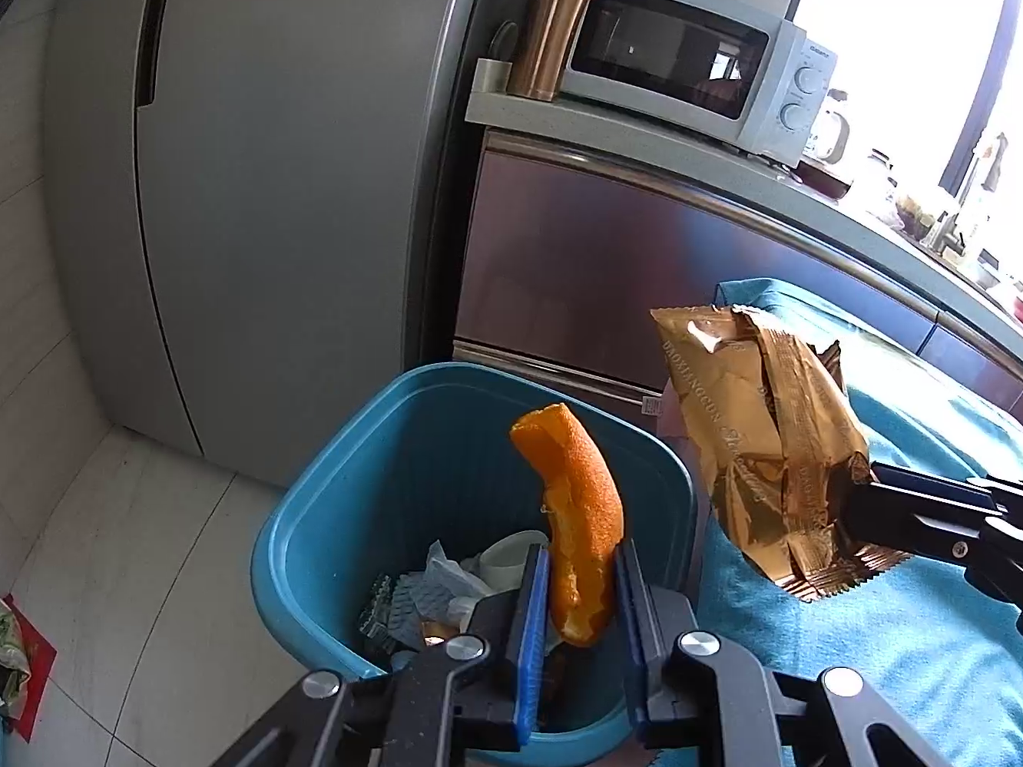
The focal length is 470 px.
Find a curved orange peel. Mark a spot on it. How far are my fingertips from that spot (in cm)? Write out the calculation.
Where the fingertips would meet: pixel (577, 558), depth ≈ 13.1 cm
Curved orange peel: pixel (577, 508), depth ≈ 12.3 cm
Ahead = object depth − fingertip depth = 12.3 − 13.1 = -0.8 cm
Right of the fingertips ≈ 0.0 cm
Down from the fingertips ≈ -1.5 cm
Total distance = √(ahead² + right² + down²) = √((-0.8)² + 0.0² + (-1.5)²) = 1.7 cm
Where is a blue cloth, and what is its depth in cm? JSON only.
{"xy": [880, 631], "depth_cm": 15.7}
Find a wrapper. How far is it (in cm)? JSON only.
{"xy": [765, 447], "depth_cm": 12.9}
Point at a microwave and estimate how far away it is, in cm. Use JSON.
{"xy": [688, 63], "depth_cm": 54.5}
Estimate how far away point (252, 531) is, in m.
0.815
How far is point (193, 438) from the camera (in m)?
0.797
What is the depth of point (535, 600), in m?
0.098
